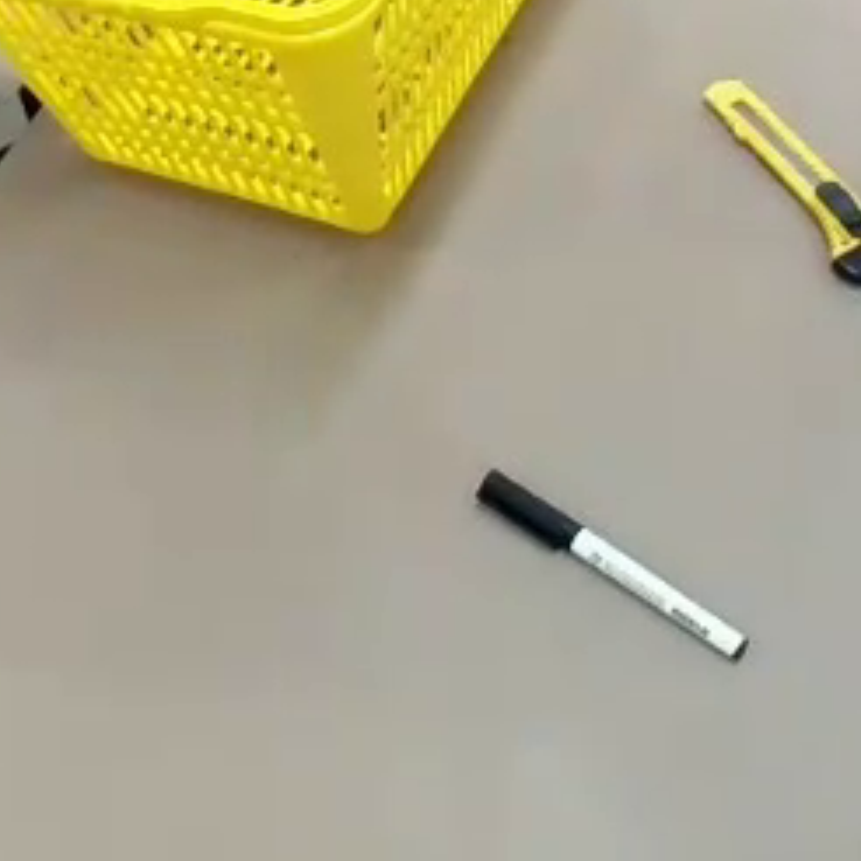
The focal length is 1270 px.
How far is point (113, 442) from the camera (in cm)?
61.0
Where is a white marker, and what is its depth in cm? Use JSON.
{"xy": [544, 519], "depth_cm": 54.9}
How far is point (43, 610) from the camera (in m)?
0.581
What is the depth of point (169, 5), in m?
0.464
